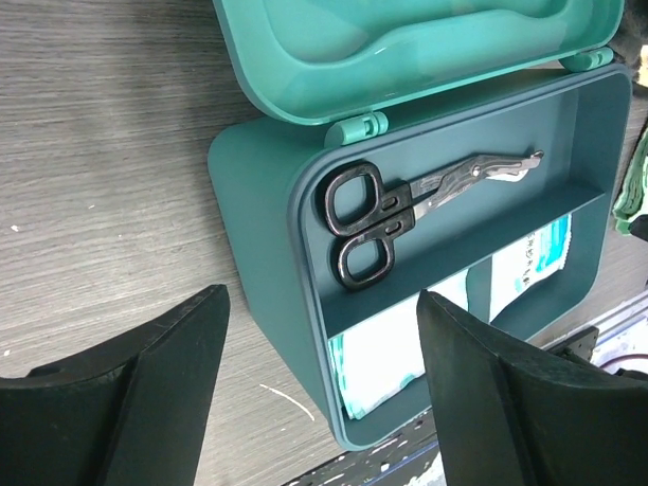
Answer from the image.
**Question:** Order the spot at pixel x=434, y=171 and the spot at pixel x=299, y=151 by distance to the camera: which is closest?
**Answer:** the spot at pixel x=299, y=151

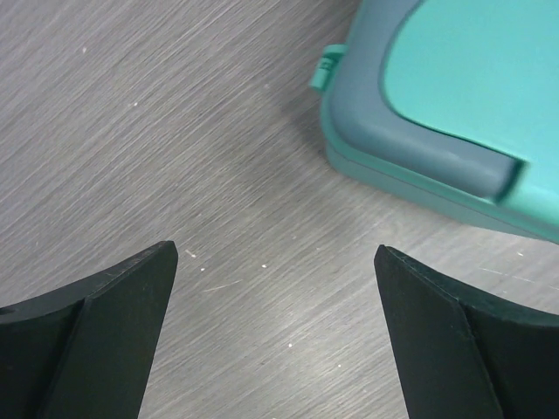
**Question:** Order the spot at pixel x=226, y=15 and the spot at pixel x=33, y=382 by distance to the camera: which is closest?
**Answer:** the spot at pixel x=33, y=382

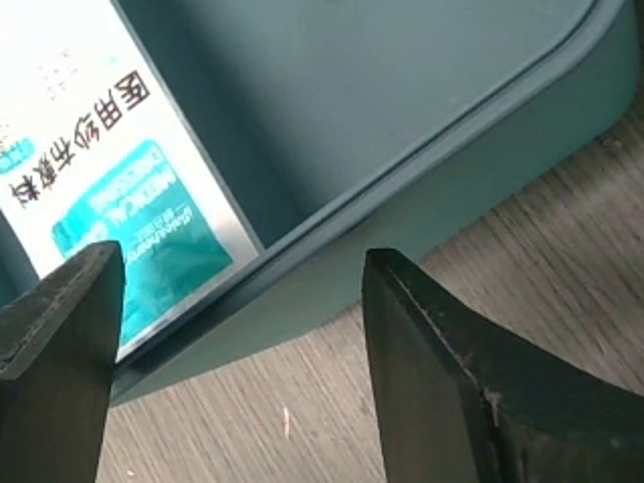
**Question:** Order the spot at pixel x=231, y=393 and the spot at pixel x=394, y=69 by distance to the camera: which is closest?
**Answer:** the spot at pixel x=394, y=69

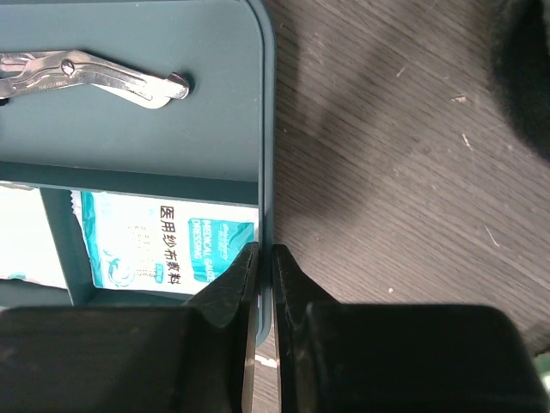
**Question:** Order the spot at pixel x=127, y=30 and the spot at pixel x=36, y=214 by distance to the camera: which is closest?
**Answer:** the spot at pixel x=127, y=30

